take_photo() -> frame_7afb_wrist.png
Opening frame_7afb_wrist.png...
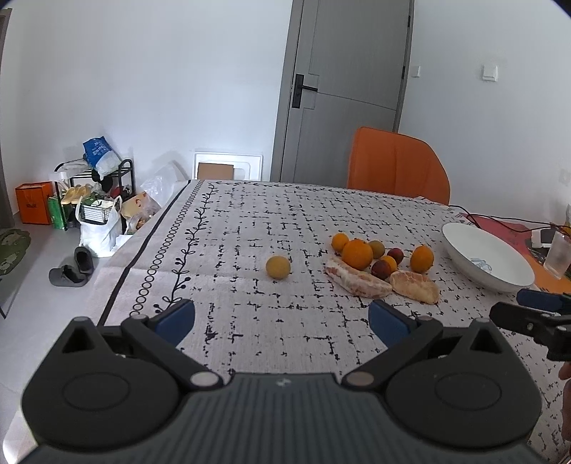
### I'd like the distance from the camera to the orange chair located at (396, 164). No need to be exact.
92 centimeters.

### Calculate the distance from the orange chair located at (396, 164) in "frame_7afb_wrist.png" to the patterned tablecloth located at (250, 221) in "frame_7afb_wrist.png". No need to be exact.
74 centimeters.

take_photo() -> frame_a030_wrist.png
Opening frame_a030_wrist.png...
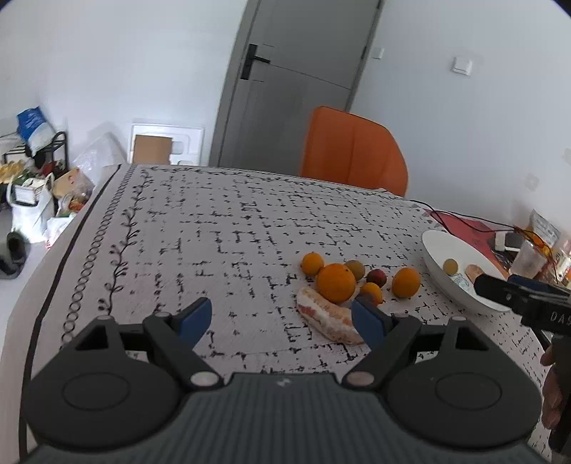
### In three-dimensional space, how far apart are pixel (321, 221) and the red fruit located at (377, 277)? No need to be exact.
14 centimeters.

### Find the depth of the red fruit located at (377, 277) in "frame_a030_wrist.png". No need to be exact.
30 centimeters.

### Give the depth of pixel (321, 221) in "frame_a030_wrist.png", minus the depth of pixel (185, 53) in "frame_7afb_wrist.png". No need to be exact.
-93 centimeters.

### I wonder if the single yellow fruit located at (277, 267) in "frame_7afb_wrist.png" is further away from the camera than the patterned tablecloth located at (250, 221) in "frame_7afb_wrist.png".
No.

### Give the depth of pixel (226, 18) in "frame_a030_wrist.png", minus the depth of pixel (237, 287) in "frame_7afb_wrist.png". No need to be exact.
85 centimeters.

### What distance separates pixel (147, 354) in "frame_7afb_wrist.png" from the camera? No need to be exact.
7 centimeters.

